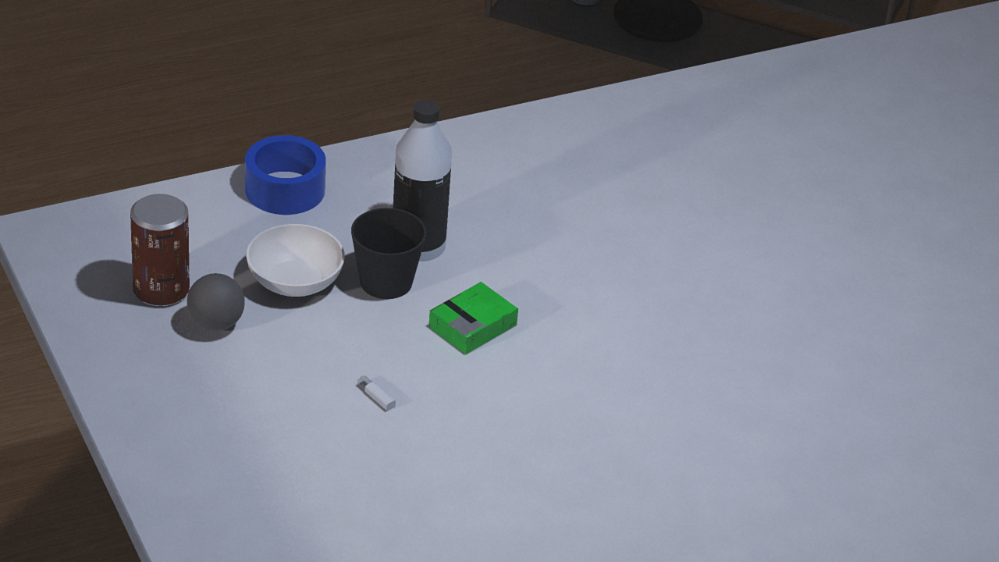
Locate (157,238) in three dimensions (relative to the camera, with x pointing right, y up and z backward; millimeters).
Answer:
(-391, 49, -2886)

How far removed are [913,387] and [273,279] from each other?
763mm

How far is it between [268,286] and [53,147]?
61.27 inches

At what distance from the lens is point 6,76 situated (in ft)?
14.953

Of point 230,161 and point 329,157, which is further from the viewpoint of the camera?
point 230,161

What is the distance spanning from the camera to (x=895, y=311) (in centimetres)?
304.0

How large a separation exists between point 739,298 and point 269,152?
61.1 centimetres

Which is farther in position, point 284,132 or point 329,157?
point 284,132

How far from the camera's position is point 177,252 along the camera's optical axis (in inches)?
114.58

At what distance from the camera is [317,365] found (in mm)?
2895

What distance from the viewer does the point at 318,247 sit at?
3.030m

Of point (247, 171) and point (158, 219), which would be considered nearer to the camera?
point (158, 219)

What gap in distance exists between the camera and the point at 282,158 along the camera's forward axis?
315.6 cm

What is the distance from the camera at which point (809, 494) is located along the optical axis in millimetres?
2786

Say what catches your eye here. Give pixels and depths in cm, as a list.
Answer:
- cup (387,250): 302.7 cm
- box (473,318): 293.6 cm

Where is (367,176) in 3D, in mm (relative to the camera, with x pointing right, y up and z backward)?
(-166, 131, -3173)

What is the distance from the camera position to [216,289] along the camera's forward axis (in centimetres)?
288.8

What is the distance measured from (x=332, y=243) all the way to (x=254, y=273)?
0.111 m
